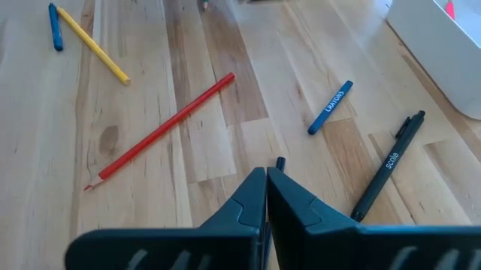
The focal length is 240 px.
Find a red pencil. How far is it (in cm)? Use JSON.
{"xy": [159, 132], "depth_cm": 22.6}
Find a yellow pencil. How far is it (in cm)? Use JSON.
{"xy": [71, 22], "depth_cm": 29.1}
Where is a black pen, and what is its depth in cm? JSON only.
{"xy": [404, 135], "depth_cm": 22.7}
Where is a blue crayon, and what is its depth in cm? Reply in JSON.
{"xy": [316, 126], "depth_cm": 23.1}
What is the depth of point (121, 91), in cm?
25.1
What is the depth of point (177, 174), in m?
0.210
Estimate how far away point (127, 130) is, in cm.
22.9
